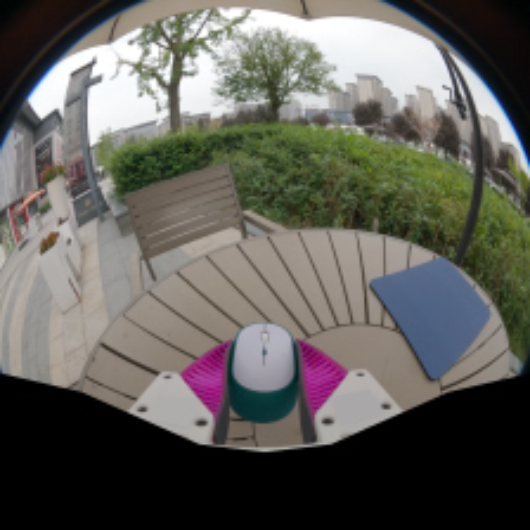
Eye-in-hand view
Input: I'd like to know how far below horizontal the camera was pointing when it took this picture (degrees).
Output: 37
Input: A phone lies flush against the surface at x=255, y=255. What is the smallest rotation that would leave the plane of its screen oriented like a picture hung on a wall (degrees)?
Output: 90
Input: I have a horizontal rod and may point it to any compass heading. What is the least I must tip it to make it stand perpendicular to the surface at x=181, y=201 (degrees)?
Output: 23
